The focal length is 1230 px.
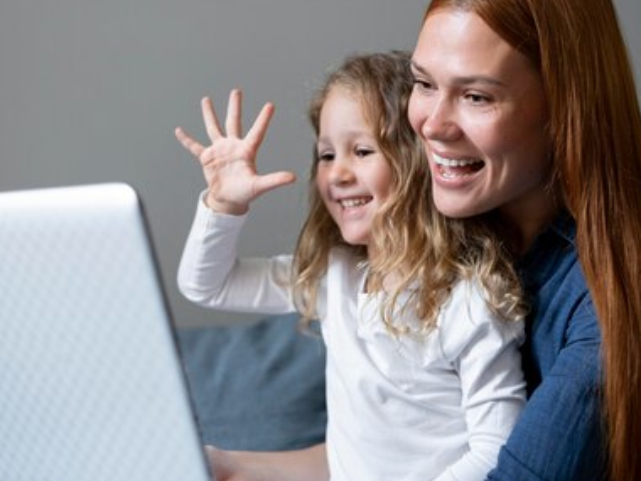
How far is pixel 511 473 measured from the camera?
1.18 metres

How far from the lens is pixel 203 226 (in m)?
1.54

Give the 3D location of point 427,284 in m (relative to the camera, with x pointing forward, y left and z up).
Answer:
(1.40, -0.12, -0.05)

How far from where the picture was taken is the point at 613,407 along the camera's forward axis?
121 centimetres

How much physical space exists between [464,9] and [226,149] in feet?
1.22

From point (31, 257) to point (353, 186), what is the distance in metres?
0.68

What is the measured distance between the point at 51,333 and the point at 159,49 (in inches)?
47.3

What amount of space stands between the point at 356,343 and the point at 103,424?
0.60 metres

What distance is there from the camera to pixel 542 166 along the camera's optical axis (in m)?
1.34

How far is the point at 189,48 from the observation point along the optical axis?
2059 mm

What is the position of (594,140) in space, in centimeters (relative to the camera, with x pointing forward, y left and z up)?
(127, -28, 10)

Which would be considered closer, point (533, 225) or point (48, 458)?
point (48, 458)

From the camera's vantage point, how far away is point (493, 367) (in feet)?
4.37

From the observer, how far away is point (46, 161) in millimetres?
2032

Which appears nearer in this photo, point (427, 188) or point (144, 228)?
point (144, 228)

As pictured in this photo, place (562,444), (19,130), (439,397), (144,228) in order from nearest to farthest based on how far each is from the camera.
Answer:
(144,228)
(562,444)
(439,397)
(19,130)

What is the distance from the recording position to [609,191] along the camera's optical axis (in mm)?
1274

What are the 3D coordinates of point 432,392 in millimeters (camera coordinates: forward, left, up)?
(1400, -127, -172)

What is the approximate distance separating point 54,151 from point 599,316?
1092mm

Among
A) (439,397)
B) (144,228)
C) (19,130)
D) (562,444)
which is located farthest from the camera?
(19,130)

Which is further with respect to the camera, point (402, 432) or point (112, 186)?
point (402, 432)

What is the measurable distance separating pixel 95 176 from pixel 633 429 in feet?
3.68

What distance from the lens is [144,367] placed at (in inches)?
34.0
